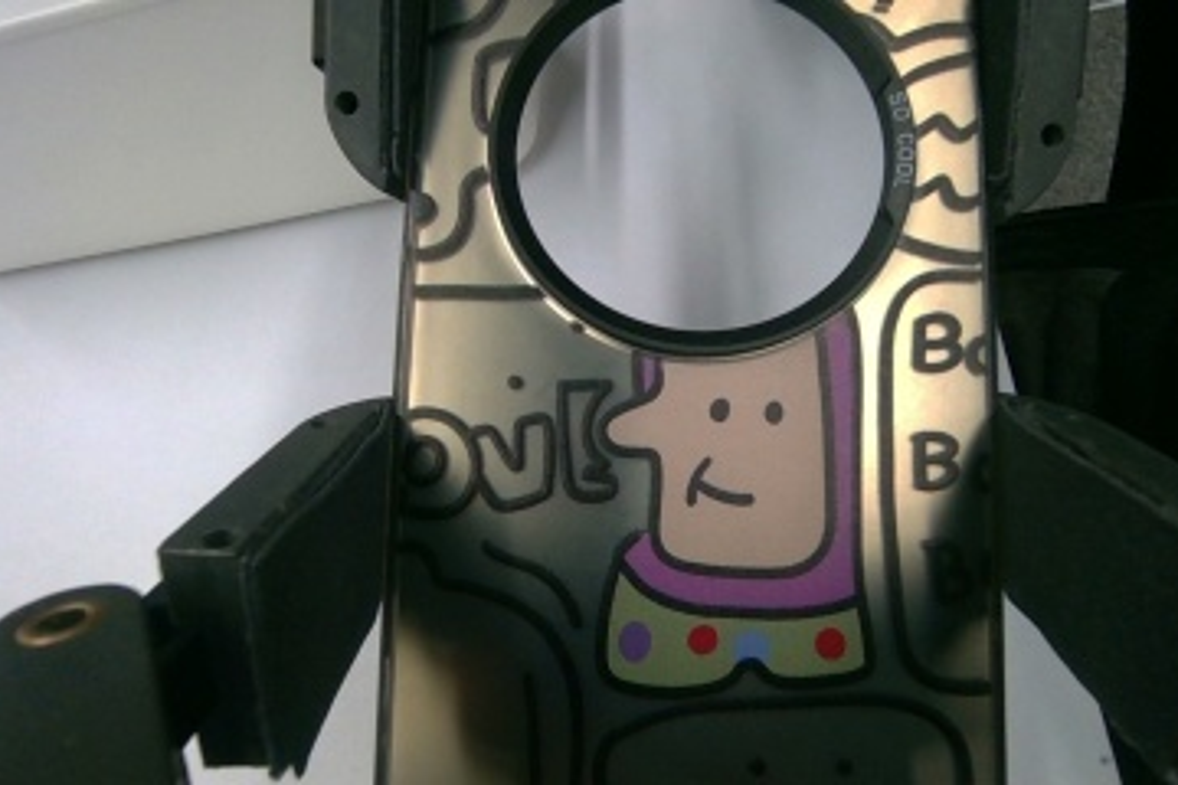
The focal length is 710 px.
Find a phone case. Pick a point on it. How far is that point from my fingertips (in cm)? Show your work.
Where the fingertips would meet: pixel (676, 433), depth ≈ 11.2 cm
Phone case: pixel (692, 596), depth ≈ 8.4 cm
Forward = object depth - fingertip depth = 8.4 - 11.2 = -2.8 cm
Right of the fingertips ≈ -0.1 cm
Down from the fingertips ≈ 1.8 cm
Distance = √(forward² + right² + down²) = √((-2.8)² + (-0.1)² + 1.8²) = 3.3 cm
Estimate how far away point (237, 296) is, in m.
0.256
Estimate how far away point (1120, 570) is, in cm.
6.5
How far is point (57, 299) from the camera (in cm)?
28.3
